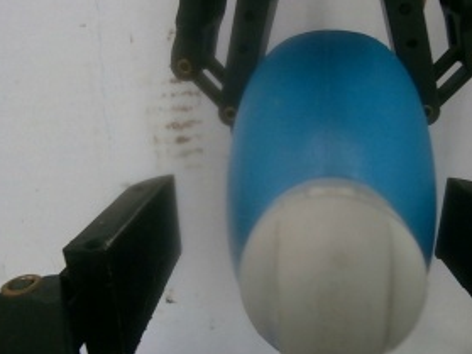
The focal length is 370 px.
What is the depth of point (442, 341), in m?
0.293
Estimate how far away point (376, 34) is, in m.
0.258
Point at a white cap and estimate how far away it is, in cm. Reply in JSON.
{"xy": [334, 268], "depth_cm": 6.3}
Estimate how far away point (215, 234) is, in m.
0.296
